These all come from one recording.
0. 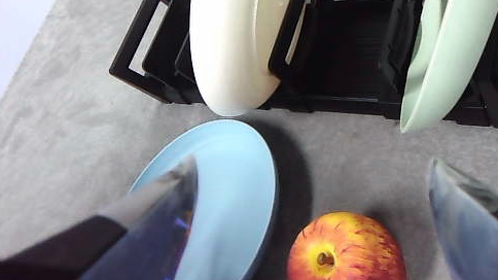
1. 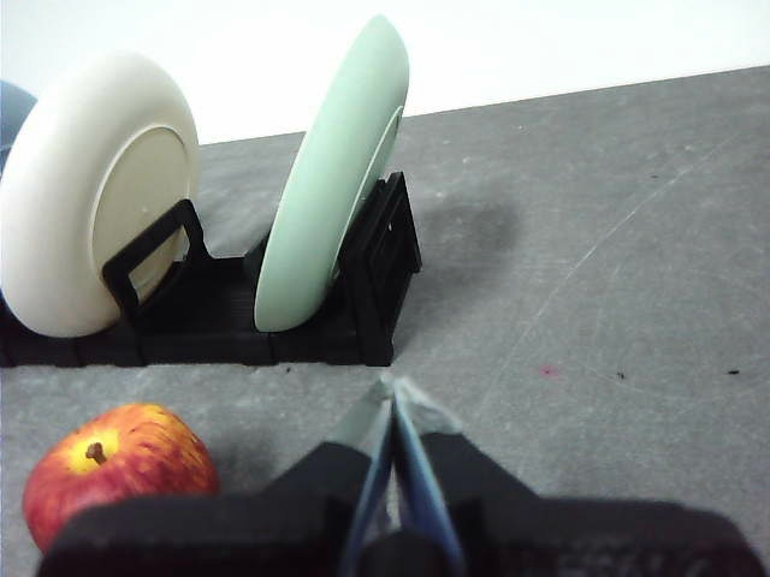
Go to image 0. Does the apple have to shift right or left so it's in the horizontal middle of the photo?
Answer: left
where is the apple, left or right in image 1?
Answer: left
